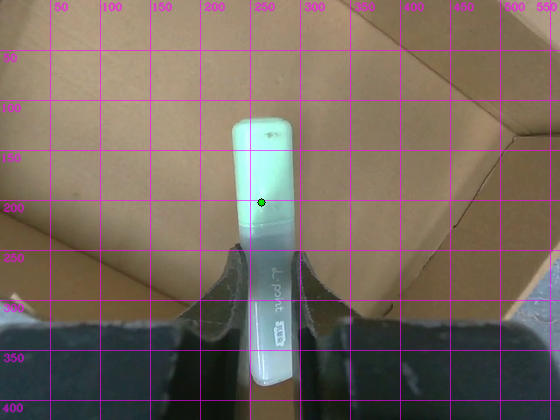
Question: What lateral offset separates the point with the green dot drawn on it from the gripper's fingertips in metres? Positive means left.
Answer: 0.004

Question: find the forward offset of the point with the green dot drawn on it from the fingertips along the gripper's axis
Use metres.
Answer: 0.007

